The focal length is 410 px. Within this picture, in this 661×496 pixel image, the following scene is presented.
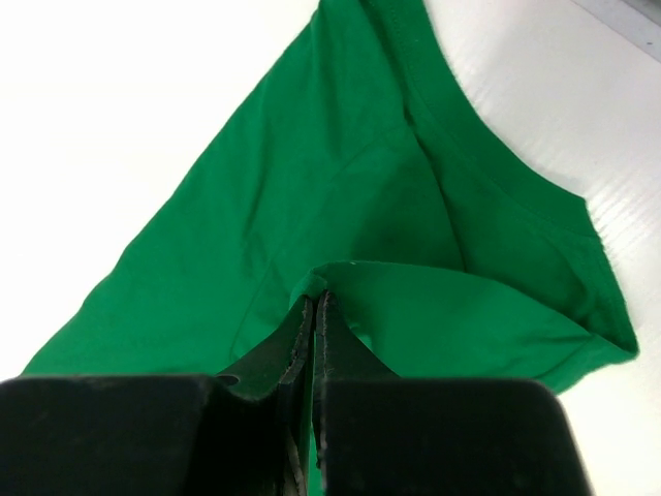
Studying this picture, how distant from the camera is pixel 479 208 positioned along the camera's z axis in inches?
8.60

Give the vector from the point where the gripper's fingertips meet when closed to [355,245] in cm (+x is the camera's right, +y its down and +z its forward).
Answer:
(1.8, -2.2, 8.5)

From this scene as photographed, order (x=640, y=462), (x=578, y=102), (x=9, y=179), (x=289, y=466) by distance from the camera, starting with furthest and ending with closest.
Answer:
(x=9, y=179), (x=640, y=462), (x=578, y=102), (x=289, y=466)

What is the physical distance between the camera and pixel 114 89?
259 millimetres

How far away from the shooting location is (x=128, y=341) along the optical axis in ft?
0.964

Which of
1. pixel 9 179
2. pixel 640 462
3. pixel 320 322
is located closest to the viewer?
pixel 320 322

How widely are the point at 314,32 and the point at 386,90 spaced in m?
0.048

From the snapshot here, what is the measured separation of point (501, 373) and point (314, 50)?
20.3cm

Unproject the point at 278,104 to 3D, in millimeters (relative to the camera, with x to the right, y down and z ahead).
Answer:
(-30, -81, 227)

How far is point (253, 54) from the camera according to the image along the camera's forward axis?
0.765 feet

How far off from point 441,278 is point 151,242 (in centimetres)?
18.9

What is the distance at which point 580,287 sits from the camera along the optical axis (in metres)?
0.213

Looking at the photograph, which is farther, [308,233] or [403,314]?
[308,233]

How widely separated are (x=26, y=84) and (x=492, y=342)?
13.39 inches

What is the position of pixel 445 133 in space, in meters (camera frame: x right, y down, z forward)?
(0.059, -0.061, 0.213)

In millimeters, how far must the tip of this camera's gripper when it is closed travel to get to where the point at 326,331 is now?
44

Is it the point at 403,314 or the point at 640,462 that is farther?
the point at 640,462

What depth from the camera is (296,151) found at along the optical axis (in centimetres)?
23.2

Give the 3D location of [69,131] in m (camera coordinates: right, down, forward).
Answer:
(-0.178, -0.081, 0.273)

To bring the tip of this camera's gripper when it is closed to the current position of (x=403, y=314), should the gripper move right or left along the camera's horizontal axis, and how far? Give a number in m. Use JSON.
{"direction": "right", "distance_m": 0.041}

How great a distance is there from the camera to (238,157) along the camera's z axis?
24.2 centimetres

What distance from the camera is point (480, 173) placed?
214 millimetres

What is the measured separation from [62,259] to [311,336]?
27.4cm

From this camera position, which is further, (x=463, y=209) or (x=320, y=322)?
(x=463, y=209)

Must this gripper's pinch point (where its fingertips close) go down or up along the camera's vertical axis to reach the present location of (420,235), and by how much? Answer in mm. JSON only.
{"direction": "up", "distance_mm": 28}

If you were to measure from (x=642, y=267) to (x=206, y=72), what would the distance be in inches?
10.51

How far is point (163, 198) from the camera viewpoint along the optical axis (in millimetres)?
268
